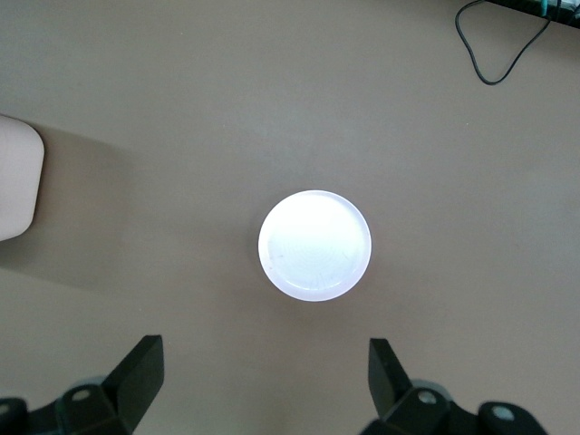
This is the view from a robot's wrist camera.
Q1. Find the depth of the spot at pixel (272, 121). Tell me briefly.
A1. Looks like 57.5 centimeters.

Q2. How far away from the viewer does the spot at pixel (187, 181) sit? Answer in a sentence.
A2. The camera is 58.9 centimeters from the spot at pixel (187, 181).

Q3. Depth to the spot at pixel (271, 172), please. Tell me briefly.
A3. Roughly 58.3 centimeters.

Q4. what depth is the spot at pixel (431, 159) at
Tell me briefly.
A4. Roughly 57.4 centimeters.

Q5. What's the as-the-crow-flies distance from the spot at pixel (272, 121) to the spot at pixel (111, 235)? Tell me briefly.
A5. About 33.7 centimeters.

